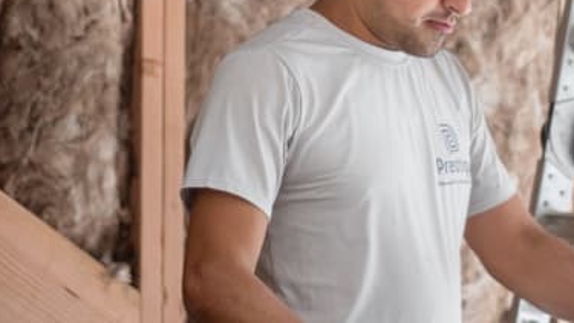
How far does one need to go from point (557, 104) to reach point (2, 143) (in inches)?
46.3

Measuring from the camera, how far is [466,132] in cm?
273

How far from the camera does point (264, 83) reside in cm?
247

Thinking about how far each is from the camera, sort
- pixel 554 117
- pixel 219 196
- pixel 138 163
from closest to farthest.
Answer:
pixel 219 196 < pixel 554 117 < pixel 138 163

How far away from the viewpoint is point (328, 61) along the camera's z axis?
2.53 metres

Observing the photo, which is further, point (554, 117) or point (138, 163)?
point (138, 163)

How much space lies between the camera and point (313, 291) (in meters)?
2.50

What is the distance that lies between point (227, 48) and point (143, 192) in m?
0.38

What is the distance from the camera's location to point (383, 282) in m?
2.52

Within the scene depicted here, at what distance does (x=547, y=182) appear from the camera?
340cm

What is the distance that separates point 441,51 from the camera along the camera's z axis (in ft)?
8.88

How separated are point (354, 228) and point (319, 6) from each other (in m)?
0.34

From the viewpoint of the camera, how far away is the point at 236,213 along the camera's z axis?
7.87 ft

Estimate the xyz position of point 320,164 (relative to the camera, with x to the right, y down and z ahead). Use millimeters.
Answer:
(45, 4, 2492)

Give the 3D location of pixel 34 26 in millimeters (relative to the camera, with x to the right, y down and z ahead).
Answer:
(-525, -280, 3847)

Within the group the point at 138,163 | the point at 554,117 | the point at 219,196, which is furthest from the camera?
the point at 138,163

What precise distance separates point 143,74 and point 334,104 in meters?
1.47

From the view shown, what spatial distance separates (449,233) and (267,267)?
28 cm

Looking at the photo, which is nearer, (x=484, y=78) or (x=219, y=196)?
(x=219, y=196)

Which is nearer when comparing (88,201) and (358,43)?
(358,43)

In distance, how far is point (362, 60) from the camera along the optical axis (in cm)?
257

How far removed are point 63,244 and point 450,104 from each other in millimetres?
1377

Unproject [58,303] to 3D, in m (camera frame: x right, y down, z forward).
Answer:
(-0.47, 0.29, 3.86)
